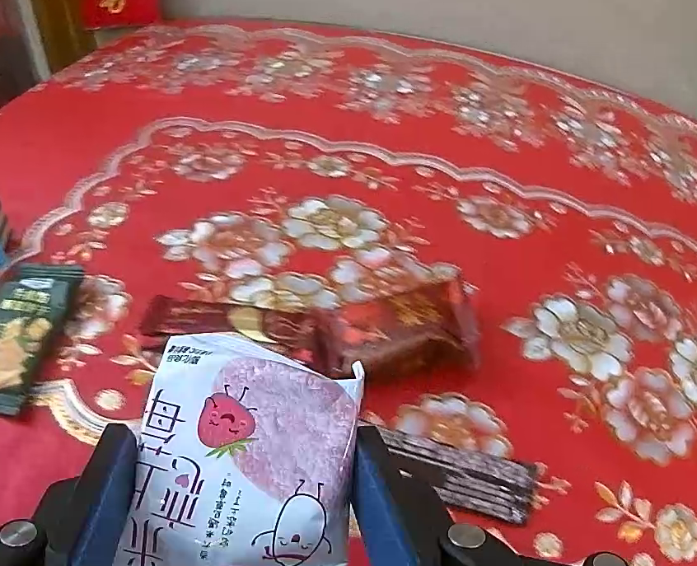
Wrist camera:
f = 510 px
Question: Does the camera see the white-and-pink snack packet at [245, 505] from a shorter distance than the dark striped bar at [459, 467]?
Answer: Yes.

Question: Quick one: how much further out is point [166, 102] than the dark green packet at [16, 340], in mm?
Answer: About 214 mm.

Question: What's the distance from my viewpoint to the red-brown foil packet at [401, 326], in mm?
Answer: About 216 mm.

Question: Distance of the long dark brown bar at [221, 320] from the lens, in mm?
Answer: About 229 mm.

Question: From the red-brown foil packet at [401, 326], how far is the dark striped bar at [459, 467], in mm?
Answer: About 64 mm.

Question: Checking: how far is point [37, 545] from my camera right now, in mm?
Answer: About 60 mm.

Question: Tell which is farther away: point [88, 201] or point [515, 163].
Answer: Point [515, 163].

